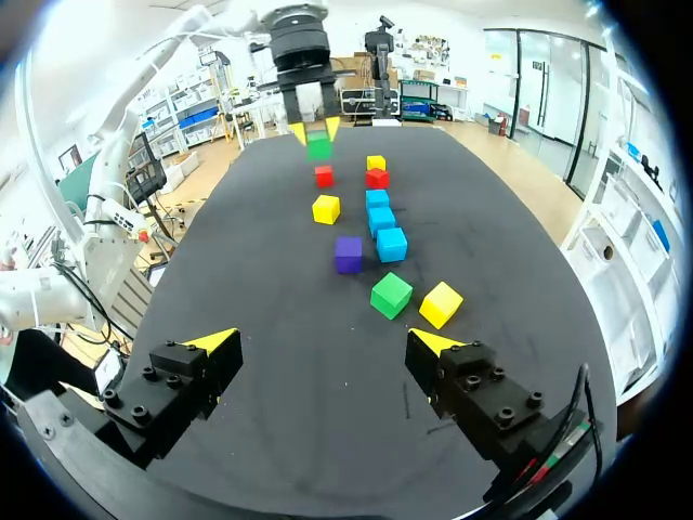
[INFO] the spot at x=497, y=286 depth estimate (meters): 0.231
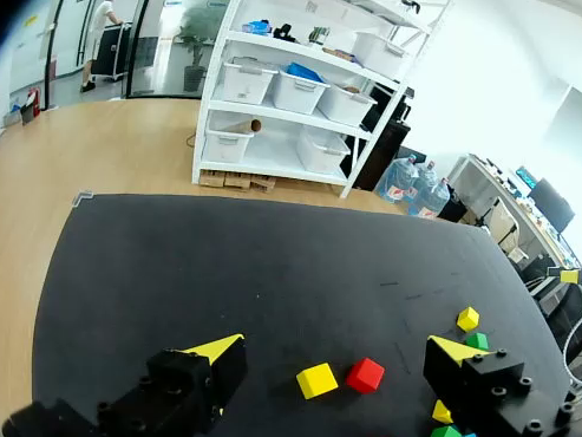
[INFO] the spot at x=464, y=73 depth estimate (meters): 1.801
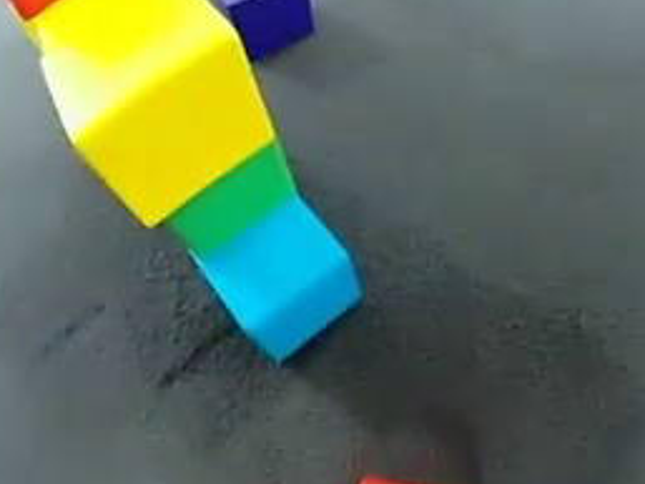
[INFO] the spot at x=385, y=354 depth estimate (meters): 0.144
